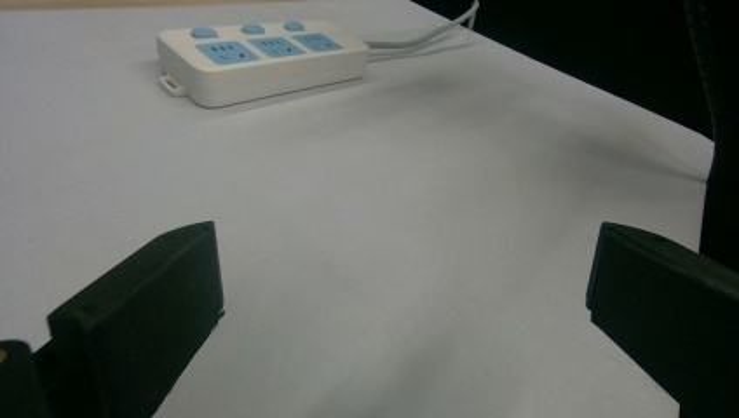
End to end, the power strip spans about 17 cm.
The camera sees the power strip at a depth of 26 cm.
